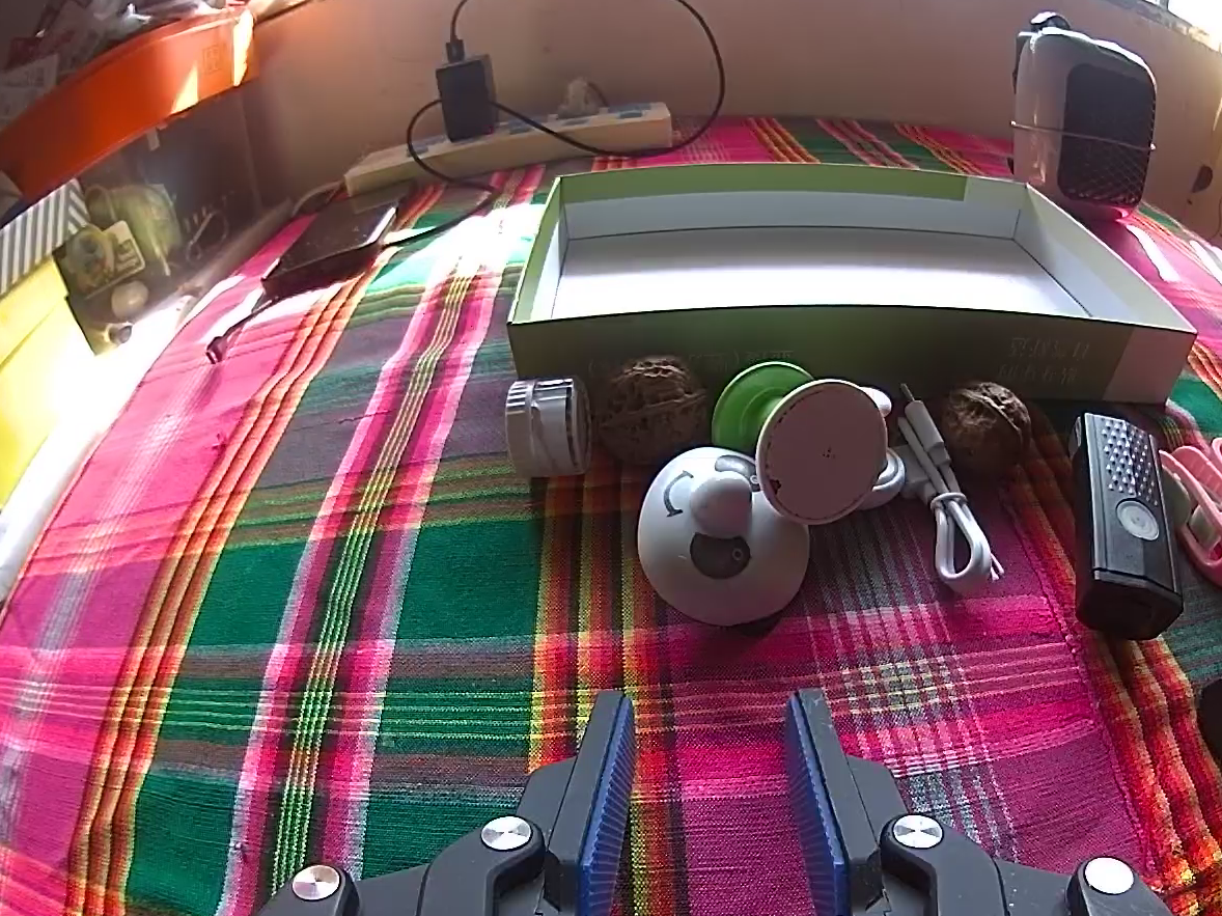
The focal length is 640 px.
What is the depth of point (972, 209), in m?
0.276
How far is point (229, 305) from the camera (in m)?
0.281
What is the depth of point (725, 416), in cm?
15.7
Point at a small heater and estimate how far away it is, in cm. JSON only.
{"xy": [1084, 100], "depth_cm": 27.0}
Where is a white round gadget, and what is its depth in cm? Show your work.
Location: (820, 455)
Opposite edges: (821, 380), (821, 523)
Size in the image = 523 - 380 = 143 px
Physical size ≈ 3.3 cm
Distance from the camera = focal length * physical size / size in the image = 640 * 3.3 / 143 = 14.8 cm
